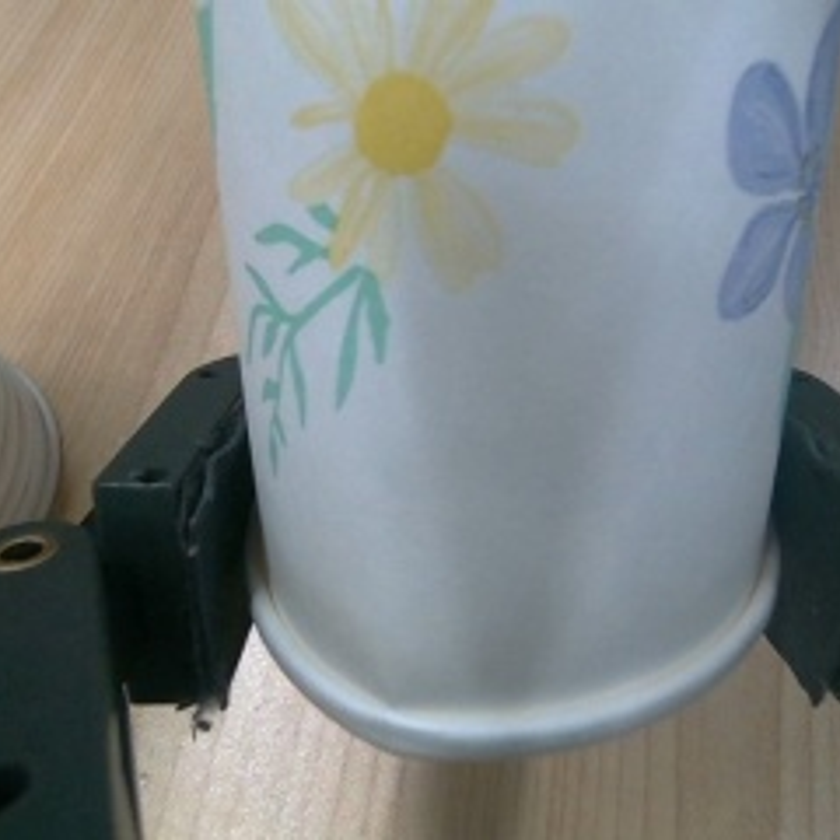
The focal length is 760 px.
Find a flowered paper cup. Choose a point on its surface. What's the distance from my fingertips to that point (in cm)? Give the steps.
Where the fingertips would meet: pixel (515, 434), depth ~ 11.2 cm
Flowered paper cup: pixel (512, 351), depth ~ 6.0 cm
Forward = object depth - fingertip depth = 6.0 - 11.2 = -5.2 cm
Right of the fingertips ~ -0.5 cm
Down from the fingertips ~ -0.7 cm
Straight-line distance = sqrt(forward**2 + right**2 + down**2) = sqrt((-5.2)**2 + (-0.5)**2 + (-0.7)**2) = 5.3 cm
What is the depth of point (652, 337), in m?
0.061
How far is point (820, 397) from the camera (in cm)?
8.9
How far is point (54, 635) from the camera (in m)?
0.061
